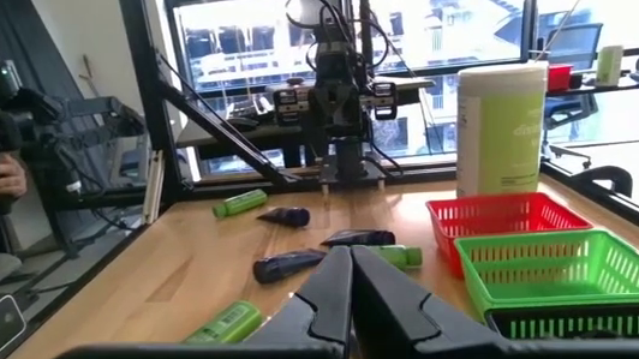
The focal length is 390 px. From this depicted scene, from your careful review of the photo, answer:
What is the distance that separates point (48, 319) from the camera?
420 millimetres

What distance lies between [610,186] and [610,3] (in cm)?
331.3

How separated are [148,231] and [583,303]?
1.967 ft

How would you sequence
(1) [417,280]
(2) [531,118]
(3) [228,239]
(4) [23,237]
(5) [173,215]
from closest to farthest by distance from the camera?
(1) [417,280] < (2) [531,118] < (3) [228,239] < (5) [173,215] < (4) [23,237]

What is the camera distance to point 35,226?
8.883ft

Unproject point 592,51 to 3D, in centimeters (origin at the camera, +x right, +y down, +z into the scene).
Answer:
(218.2, -102.6, 313.9)

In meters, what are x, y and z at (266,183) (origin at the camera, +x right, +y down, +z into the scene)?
(-0.106, 0.008, 0.782)

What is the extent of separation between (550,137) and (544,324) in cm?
371.5

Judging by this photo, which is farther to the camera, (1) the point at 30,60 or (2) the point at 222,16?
(2) the point at 222,16

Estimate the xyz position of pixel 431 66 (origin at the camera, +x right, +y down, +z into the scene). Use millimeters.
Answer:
(1005, -1008, 3531)

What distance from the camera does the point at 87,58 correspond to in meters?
2.899

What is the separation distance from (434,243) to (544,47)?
3356 mm

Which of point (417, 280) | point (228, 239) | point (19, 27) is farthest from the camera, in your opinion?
point (19, 27)

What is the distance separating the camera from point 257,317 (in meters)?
0.367

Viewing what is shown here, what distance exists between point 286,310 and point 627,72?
290.5cm

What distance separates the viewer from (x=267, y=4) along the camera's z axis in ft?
10.876

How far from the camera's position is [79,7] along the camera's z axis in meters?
2.806

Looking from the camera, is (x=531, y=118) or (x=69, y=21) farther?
(x=69, y=21)

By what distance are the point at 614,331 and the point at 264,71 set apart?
341.1cm

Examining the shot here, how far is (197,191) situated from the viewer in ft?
2.525

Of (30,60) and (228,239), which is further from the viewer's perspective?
(30,60)

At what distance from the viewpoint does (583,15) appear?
3.091 meters

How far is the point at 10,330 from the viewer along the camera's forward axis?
374 mm
